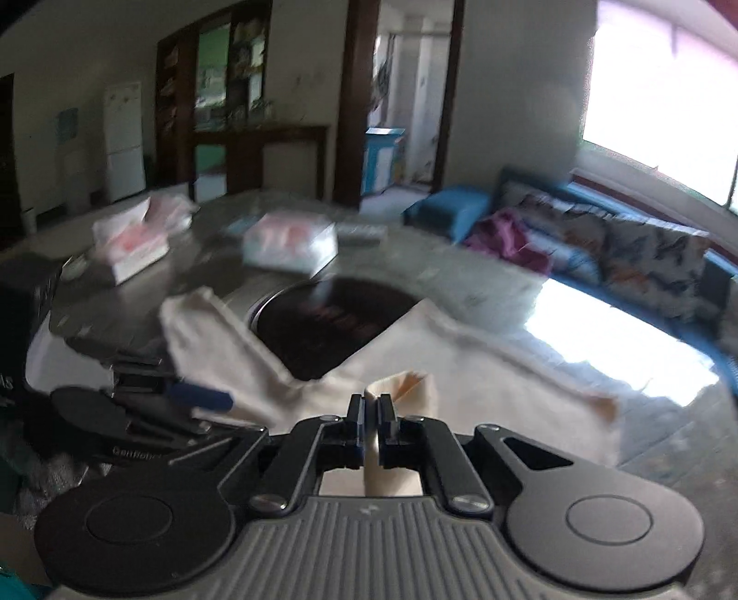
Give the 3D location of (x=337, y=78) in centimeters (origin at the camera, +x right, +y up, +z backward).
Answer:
(-24.1, 175.0, -202.5)

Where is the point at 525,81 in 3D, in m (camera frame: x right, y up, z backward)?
(0.890, 1.374, -1.465)

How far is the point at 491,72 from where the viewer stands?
1535 millimetres

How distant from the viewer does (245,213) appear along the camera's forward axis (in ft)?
2.329

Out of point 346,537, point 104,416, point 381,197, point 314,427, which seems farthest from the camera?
point 381,197

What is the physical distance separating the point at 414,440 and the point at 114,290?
0.523 meters

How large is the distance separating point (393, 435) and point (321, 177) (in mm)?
2642

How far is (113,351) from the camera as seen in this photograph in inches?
8.07

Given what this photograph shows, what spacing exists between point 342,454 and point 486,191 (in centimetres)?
197.0

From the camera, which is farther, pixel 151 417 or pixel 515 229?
pixel 515 229

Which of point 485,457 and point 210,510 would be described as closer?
point 210,510

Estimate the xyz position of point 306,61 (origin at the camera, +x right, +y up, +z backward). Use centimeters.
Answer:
(-49.7, 199.2, -205.1)

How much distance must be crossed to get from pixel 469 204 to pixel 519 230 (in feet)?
0.872

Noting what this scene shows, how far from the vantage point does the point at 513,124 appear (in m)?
1.639

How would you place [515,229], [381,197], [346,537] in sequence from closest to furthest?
[346,537]
[515,229]
[381,197]

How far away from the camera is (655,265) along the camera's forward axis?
1296 mm

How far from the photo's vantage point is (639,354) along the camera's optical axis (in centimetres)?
41.0

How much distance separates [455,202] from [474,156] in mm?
697

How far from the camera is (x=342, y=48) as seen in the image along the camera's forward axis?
188.0 cm

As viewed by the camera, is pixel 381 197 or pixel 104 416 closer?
pixel 104 416

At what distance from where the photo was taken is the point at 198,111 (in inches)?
138.10

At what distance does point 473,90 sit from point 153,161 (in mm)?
4010

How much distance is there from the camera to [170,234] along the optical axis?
58.3 cm
